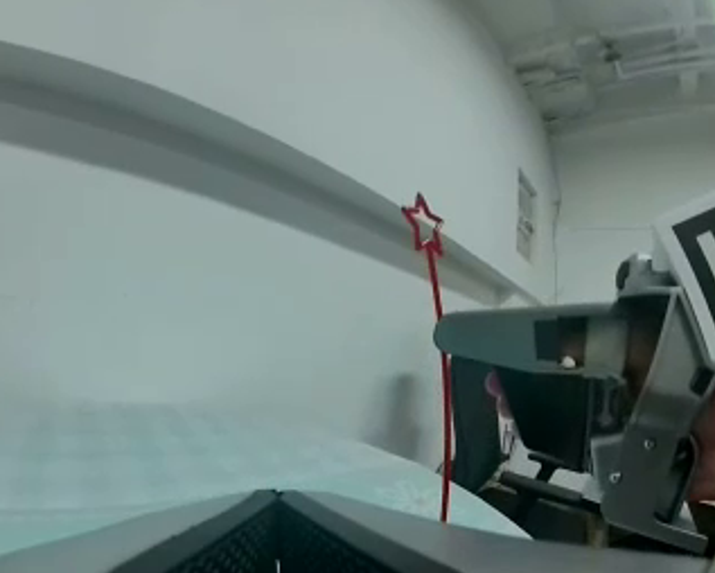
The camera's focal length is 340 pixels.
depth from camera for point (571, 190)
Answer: roughly 2.803 m
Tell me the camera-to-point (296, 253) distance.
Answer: roughly 1.073 m
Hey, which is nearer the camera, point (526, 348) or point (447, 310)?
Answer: point (526, 348)
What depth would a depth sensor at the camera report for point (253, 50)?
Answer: roughly 0.787 m
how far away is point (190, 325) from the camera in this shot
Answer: roughly 0.814 m
